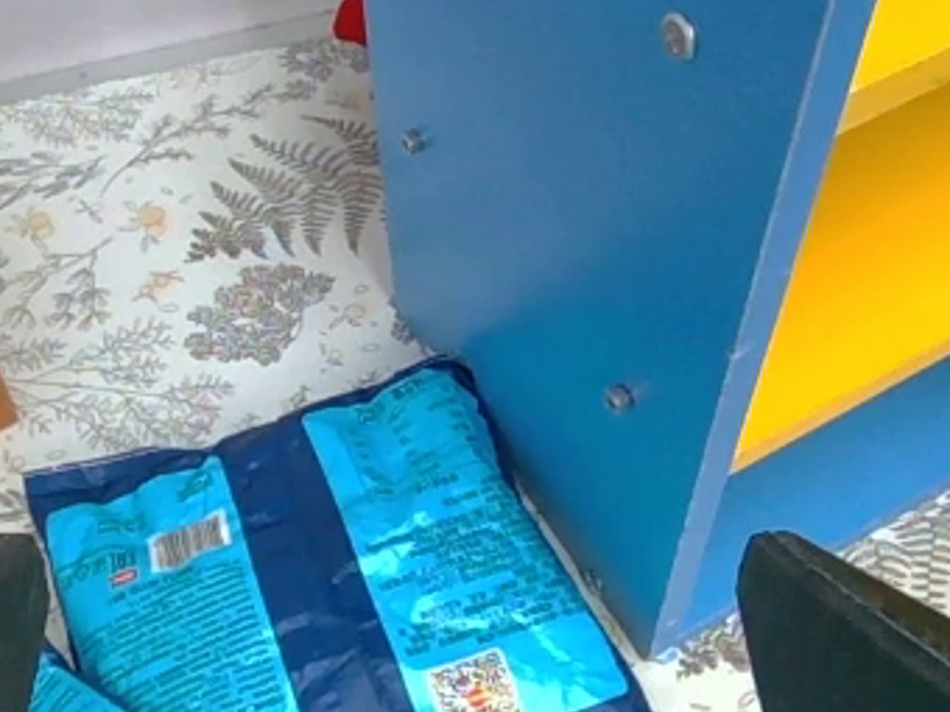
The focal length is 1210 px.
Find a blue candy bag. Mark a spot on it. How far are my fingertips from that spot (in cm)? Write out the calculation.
Where the fingertips would meet: pixel (398, 544), depth ~ 14.9 cm
Blue candy bag: pixel (333, 624), depth ~ 42.2 cm
Ahead = object depth - fingertip depth = 42.2 - 14.9 = 27.3 cm
Right of the fingertips ~ -2.7 cm
Down from the fingertips ~ 6.2 cm
Distance = sqrt(ahead**2 + right**2 + down**2) = sqrt(27.3**2 + (-2.7)**2 + 6.2**2) = 28.1 cm
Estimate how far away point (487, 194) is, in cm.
38.9
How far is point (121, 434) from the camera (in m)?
0.526
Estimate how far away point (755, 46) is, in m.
0.229
